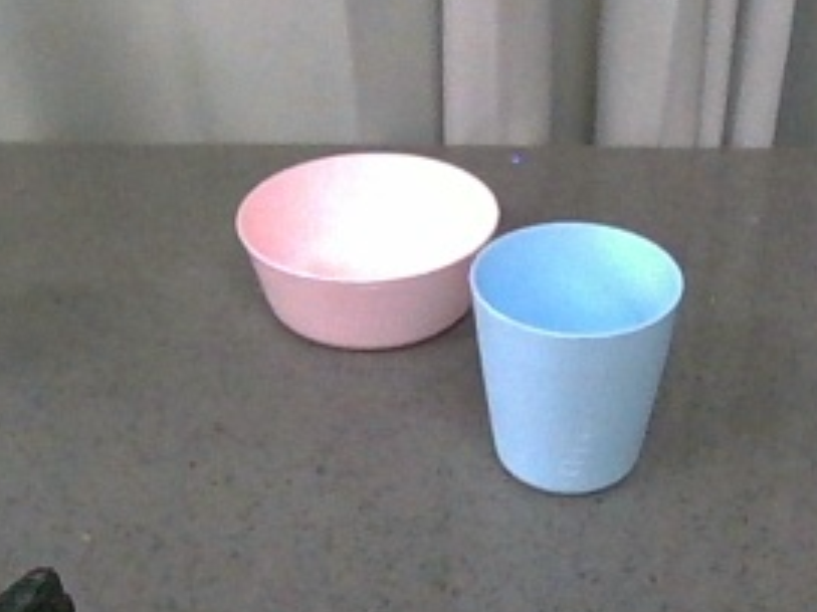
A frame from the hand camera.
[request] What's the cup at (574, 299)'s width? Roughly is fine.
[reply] about 7 cm
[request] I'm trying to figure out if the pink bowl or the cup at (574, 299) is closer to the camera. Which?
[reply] the cup
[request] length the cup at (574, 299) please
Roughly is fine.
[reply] about 10 cm
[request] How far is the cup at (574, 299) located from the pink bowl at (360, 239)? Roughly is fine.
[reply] about 17 cm
